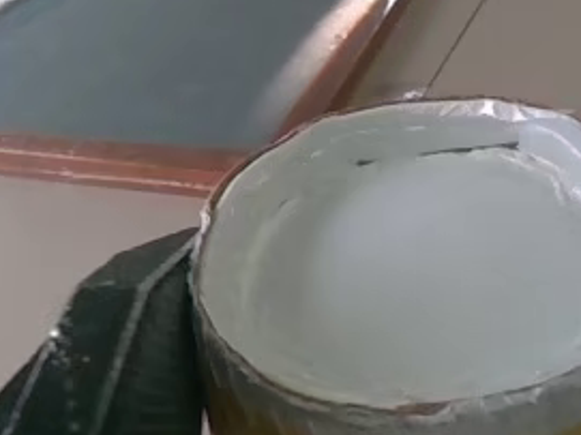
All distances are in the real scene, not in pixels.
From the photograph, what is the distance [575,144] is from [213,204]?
4.4 centimetres

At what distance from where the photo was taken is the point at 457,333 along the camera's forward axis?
0.260 feet

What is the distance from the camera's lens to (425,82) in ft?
1.498

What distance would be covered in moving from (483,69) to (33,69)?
0.267m

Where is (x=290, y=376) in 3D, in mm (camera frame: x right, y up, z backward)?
(0, -14, -78)

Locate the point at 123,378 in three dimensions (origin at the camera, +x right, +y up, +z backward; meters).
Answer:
(-0.014, -0.013, -0.071)

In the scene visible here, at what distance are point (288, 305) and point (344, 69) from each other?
386mm

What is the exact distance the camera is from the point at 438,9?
53.7cm

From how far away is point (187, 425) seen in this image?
3.35 inches

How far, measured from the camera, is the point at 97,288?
8.6cm

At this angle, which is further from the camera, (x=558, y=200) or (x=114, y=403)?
(x=558, y=200)

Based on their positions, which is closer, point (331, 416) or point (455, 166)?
point (331, 416)

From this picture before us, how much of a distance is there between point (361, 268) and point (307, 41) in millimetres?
417

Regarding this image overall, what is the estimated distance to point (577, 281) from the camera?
0.082m

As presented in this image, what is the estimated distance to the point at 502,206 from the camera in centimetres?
9.6

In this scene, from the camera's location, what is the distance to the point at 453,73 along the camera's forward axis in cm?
46.2

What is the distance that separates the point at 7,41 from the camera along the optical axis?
1.835 ft

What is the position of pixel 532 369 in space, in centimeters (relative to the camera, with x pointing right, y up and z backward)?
(2.1, -1.3, -7.2)

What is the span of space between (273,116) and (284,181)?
1.066 feet

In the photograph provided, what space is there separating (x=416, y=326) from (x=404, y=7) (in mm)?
489
